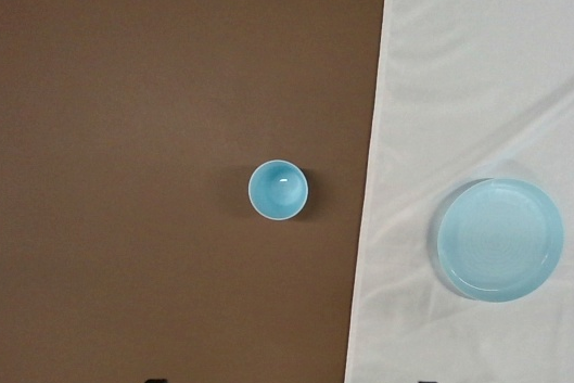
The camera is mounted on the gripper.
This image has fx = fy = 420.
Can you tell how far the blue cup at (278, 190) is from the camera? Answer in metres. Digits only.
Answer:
0.62
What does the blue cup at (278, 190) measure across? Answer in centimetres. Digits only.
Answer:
9
